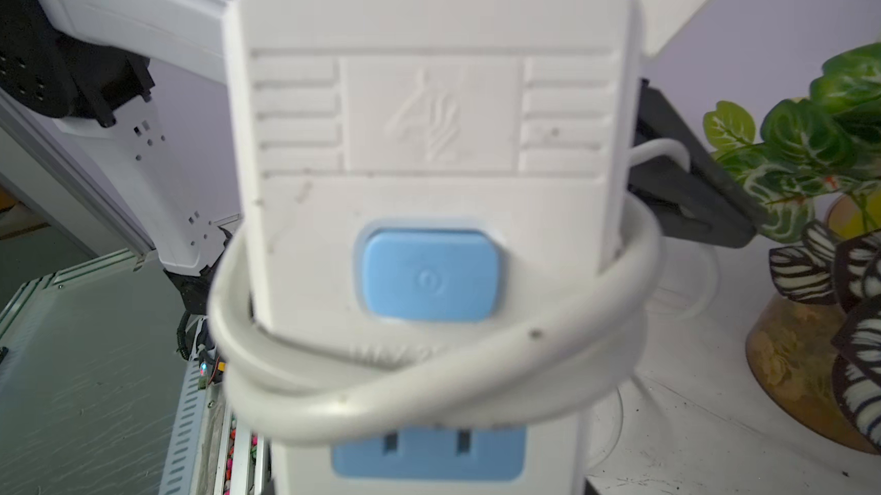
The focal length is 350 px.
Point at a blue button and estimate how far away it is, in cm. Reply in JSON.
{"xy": [430, 274], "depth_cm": 5.3}
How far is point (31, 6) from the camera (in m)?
0.224
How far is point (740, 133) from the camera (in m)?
0.265
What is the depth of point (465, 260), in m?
0.052
